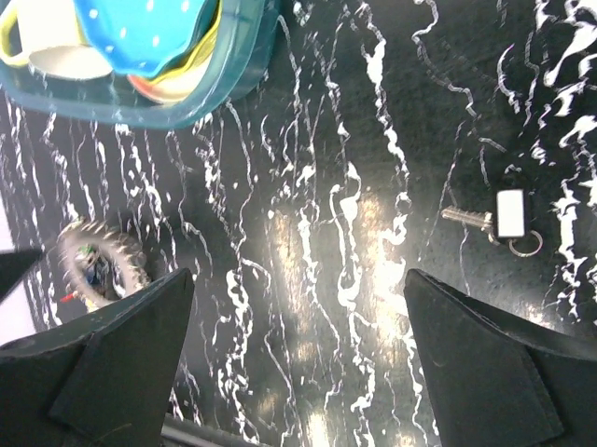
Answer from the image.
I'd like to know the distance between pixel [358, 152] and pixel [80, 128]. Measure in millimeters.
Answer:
397 millimeters.
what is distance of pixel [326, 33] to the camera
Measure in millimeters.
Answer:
280 millimeters.
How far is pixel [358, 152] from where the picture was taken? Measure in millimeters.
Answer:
284 millimeters.
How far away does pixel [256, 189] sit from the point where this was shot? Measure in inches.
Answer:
13.5 inches.
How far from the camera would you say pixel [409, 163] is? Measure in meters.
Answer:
0.265 meters.
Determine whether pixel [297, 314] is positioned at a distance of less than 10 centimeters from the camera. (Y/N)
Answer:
N.
